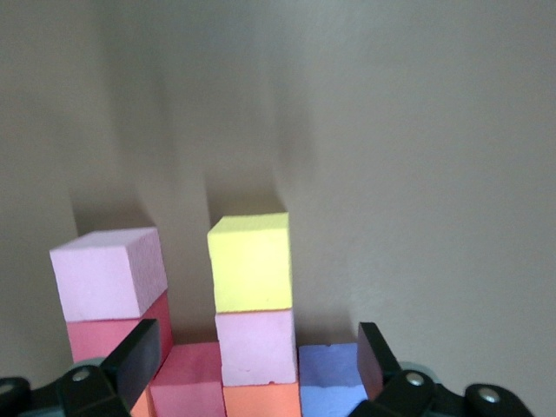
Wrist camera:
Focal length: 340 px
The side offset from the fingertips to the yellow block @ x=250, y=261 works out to 1.2 centimetres left.
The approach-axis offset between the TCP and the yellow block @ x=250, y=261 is 8.4 centimetres.
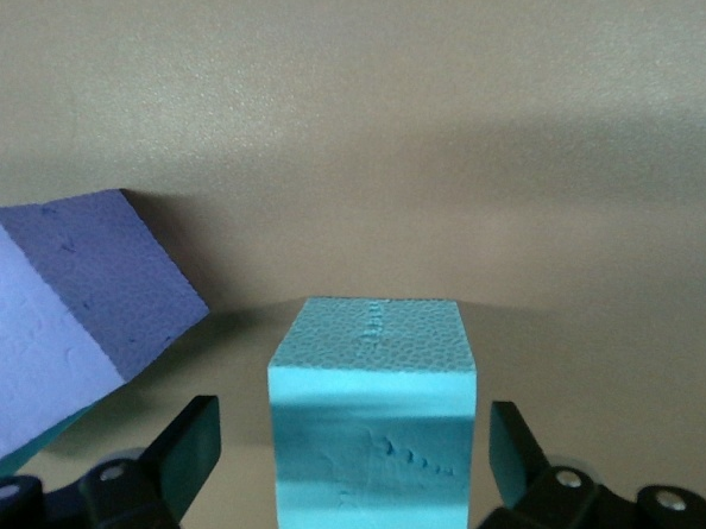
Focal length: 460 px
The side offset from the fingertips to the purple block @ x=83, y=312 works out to 7.5 centimetres left.
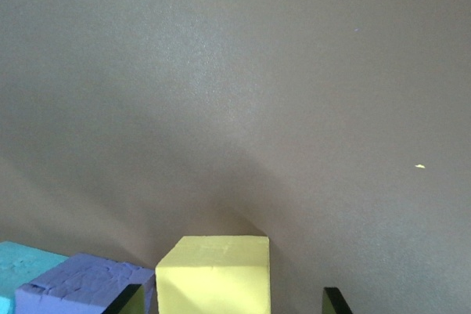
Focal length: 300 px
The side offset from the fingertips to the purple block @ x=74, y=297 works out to 9.2 centimetres left.
